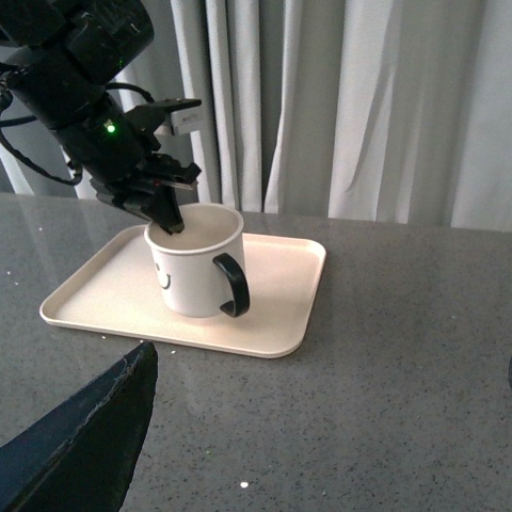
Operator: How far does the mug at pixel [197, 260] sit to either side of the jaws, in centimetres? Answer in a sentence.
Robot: Lining my fingers up with the mug at pixel [197, 260] takes a sideways move of 10.1 centimetres to the left.
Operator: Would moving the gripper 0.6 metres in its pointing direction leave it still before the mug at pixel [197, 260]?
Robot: No
